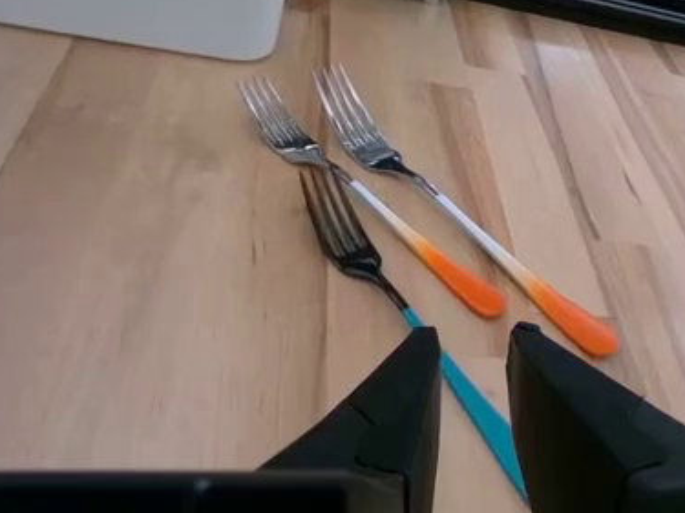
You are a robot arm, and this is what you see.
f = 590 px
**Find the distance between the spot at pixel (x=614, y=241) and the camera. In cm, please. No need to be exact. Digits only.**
30

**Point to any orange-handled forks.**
(x=461, y=282)

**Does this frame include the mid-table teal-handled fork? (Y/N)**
Y

